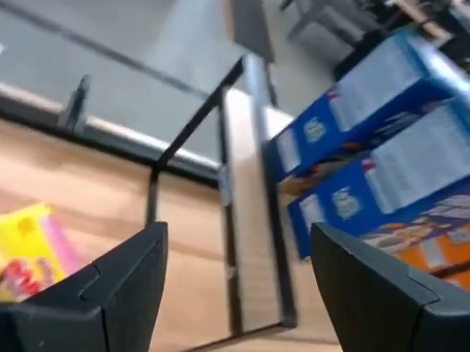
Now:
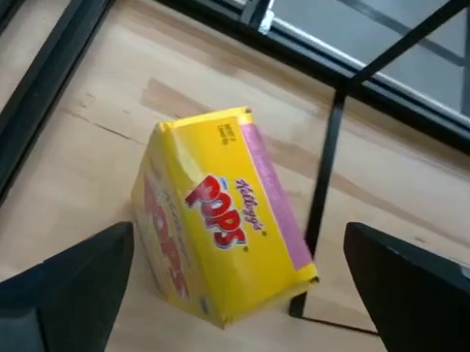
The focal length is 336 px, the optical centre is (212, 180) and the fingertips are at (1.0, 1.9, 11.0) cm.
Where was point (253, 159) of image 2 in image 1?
[48, 240]
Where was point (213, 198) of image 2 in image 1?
[17, 275]
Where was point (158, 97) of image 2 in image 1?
out of view
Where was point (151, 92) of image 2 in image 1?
out of view
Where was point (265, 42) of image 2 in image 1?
[83, 140]
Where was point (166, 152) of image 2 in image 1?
out of view
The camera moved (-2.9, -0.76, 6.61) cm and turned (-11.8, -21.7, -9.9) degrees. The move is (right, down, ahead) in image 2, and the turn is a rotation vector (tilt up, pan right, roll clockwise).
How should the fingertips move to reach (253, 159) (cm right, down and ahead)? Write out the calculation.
Match in image 1: (48, 240)
Lens distortion: small
Corrected for the turn = (48, 240) rotated by (11.8, 21.7, 9.9) degrees = (186, 152)
Shift in x = 186 - 253 = -67 px
Pixels from centre = 186 - 212 = -26 px
Depth = (focal length · move right - pixels from centre · move ahead) / shift = (336 · (-2.9) - (-26) · 6.61) / (-67) = (-974.4 - (-171.86)) / (-67) = -802.54 / (-67) = 12.0 cm
Right of the camera = (x - centre x) · depth / focal length = (253 - 212) · 12.0 / 336 = 1.5 cm
Down from the camera = (y - centre y) · depth / focal length = (159 - 180) · 12.0 / 336 = -0.8 cm
Offset = (right, down, depth) - fingertips = (1.5, -0.8, 12.0) - (1.0, 1.9, 11.0) = (0.5, -2.7, 1.0) cm
Between the fingers? no
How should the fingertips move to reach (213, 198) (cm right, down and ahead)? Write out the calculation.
Match in image 1: (17, 275)
Lens distortion: small
Corrected for the turn = (17, 275) rotated by (11.8, 21.7, 9.9) degrees = (159, 176)
Shift in x = 159 - 213 = -54 px
Pixels from centre = 159 - 212 = -53 px
Depth = (focal length · move right - pixels from centre · move ahead) / shift = (336 · (-2.9) - (-53) · 6.61) / (-54) = (-974.4 - (-350.33)) / (-54) = -624.07 / (-54) = 11.6 cm
Right of the camera = (x - centre x) · depth / focal length = (213 - 212) · 11.6 / 336 = 0.0 cm
Down from the camera = (y - centre y) · depth / focal length = (198 - 180) · 11.6 / 336 = 0.6 cm
Offset = (right, down, depth) - fingertips = (0.0, 0.6, 11.6) - (1.0, 1.9, 11.0) = (-1.0, -1.3, 0.6) cm
Between the fingers? maybe
